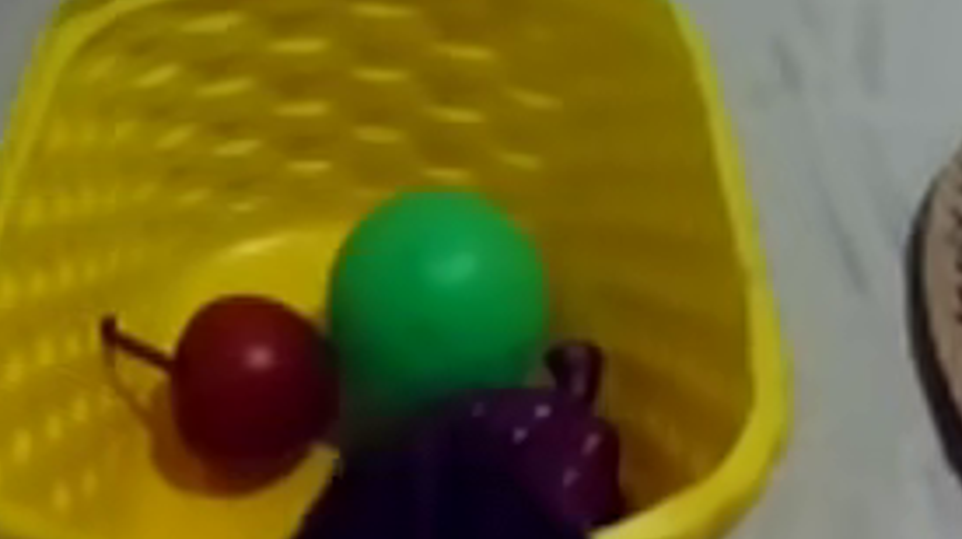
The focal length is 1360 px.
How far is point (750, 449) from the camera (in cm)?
27.6
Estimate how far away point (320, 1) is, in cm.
42.8
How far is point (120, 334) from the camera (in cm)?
40.0
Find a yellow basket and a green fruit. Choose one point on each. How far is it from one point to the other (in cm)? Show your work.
Yellow basket: pixel (278, 78), depth ≈ 44.0 cm
Green fruit: pixel (439, 288), depth ≈ 38.0 cm
Difference across the image ≈ 7.9 cm
Depth difference = 44.0 - 38.0 = 6.0 cm
Distance = sqrt(difference across the image^2 + depth difference^2) = sqrt(7.9^2 + 6.0^2) = 9.9 cm
